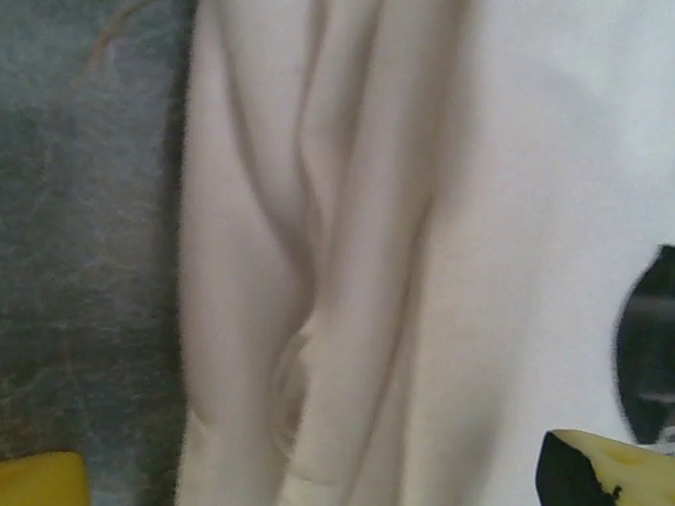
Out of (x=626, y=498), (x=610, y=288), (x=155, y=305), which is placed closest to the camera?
(x=626, y=498)

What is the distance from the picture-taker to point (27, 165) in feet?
0.259

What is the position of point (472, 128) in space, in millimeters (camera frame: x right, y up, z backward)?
(24, 22, -96)

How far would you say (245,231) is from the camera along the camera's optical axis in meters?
0.093

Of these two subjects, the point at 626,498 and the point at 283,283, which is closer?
the point at 626,498

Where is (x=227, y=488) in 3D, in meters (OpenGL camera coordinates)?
(-0.021, -0.045, -0.096)

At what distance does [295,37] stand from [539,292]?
0.237 feet

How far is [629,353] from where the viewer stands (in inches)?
5.33

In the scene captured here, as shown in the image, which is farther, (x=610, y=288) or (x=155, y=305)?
(x=610, y=288)

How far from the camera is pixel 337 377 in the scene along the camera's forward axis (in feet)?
0.306

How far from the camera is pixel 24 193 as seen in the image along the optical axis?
0.259 ft

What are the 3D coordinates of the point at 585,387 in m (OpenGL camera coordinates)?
(0.059, -0.032, -0.127)

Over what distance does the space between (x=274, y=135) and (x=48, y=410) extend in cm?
6.2

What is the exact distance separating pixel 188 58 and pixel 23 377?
0.202 ft

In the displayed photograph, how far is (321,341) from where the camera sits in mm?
93

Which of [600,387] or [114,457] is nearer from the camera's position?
[114,457]

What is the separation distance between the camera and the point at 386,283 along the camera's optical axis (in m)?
0.095

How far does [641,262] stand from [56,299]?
0.133m

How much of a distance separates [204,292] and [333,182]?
0.100 feet

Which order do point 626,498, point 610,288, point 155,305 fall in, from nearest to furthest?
1. point 626,498
2. point 155,305
3. point 610,288

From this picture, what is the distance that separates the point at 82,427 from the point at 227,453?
1.05 inches

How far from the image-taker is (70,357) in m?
0.086

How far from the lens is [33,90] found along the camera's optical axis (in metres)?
0.078
